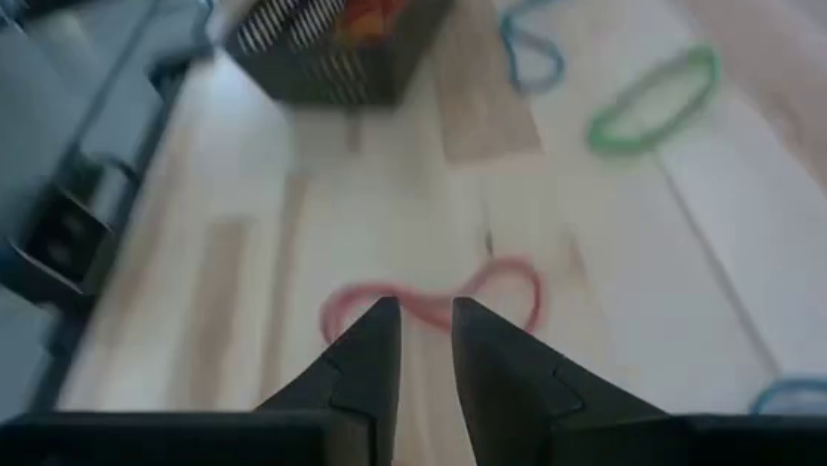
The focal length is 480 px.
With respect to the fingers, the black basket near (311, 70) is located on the left.
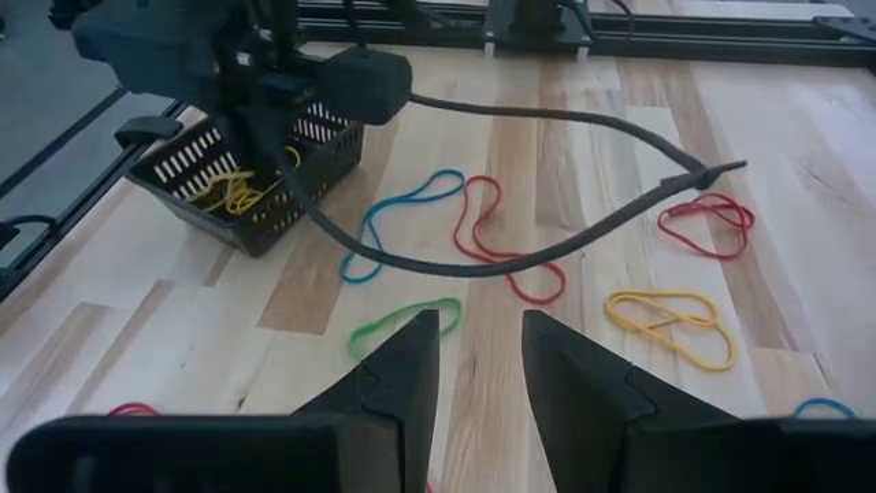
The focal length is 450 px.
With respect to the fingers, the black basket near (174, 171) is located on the left.
